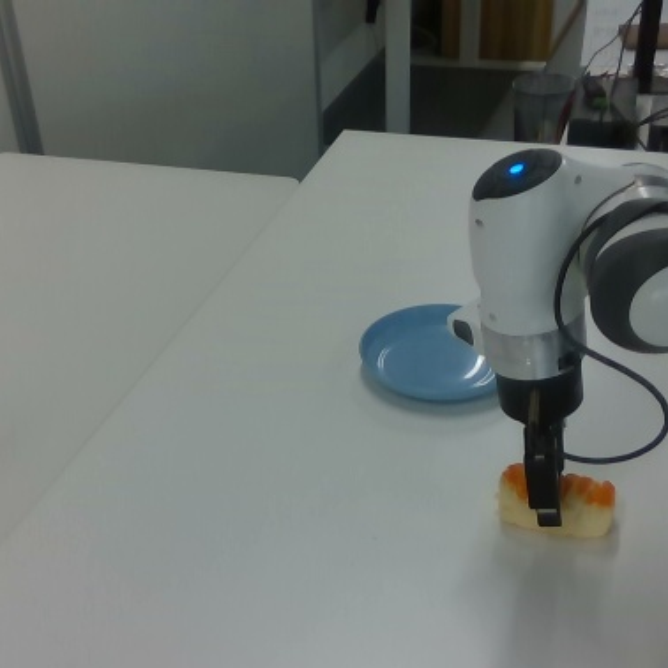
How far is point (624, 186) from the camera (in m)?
0.835
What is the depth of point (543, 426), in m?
0.951
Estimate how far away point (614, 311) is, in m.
0.787
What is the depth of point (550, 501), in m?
0.964
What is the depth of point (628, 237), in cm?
78.7
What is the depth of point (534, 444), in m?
0.963
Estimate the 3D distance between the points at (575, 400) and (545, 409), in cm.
3.0
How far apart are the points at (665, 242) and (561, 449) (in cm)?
26.4
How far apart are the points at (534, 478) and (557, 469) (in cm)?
4.0
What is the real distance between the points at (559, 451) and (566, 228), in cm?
22.5
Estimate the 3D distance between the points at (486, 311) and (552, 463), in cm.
14.7
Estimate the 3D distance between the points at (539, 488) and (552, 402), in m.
0.079
